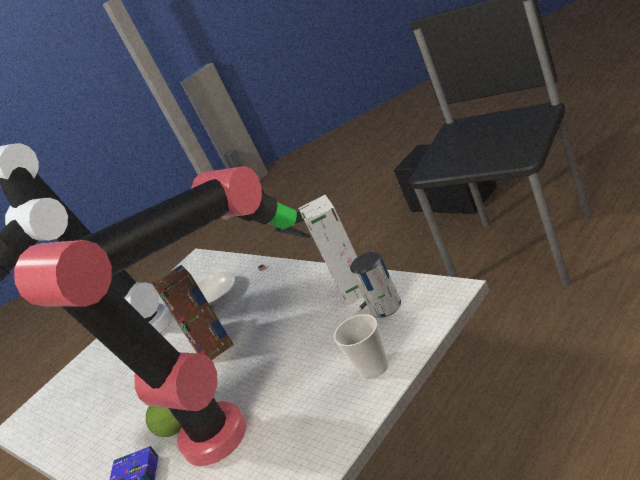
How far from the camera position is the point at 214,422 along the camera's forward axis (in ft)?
4.380

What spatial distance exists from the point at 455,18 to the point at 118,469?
175.1cm

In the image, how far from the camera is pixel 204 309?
157.0cm

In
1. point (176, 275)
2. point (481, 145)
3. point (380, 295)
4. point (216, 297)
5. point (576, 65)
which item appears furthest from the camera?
point (576, 65)

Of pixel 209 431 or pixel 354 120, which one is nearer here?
pixel 209 431

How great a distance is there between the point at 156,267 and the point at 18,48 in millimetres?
1299

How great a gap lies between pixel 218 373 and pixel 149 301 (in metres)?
0.321

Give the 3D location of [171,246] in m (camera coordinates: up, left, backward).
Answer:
(-0.034, 0.788, -3.929)

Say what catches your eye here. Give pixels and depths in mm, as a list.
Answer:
- box (193, 312): 1561 mm
- can (375, 284): 1443 mm

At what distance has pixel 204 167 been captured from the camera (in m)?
3.783

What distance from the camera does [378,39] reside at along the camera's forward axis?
4241 millimetres

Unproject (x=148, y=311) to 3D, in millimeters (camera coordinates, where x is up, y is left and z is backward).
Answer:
(-171, 411, -1776)

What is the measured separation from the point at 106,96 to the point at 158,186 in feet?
1.882

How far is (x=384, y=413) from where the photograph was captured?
4.145 ft

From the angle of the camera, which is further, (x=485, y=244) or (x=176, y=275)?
(x=485, y=244)

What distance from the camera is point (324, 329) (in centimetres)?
153.7

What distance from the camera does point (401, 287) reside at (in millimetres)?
1549

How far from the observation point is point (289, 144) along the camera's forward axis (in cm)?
432.9
